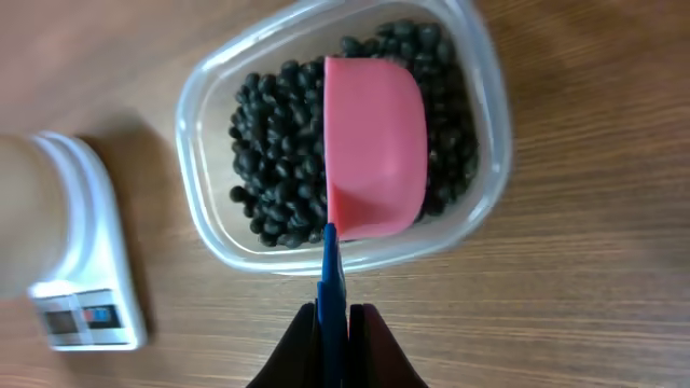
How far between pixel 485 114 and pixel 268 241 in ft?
0.398

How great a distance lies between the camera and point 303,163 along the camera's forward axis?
0.171 metres

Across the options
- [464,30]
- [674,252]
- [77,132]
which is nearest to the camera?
[464,30]

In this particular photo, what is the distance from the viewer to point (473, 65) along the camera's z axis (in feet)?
0.419

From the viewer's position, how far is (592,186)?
17.4 centimetres

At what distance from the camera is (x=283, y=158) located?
0.580 ft

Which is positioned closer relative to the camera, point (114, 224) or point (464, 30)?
point (464, 30)

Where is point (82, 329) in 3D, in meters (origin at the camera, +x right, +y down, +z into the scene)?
(-0.261, 0.137, 0.349)

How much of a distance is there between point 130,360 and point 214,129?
0.288m

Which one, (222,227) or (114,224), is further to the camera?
(114,224)

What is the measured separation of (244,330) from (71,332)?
218mm

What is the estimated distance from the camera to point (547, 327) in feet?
0.616

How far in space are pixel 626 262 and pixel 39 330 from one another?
1.917 feet

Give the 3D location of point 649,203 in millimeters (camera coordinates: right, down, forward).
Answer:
(147, 5, 165)

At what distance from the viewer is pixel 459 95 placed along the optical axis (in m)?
0.156

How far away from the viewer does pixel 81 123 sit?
356 millimetres

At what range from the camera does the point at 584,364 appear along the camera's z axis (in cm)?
18.1
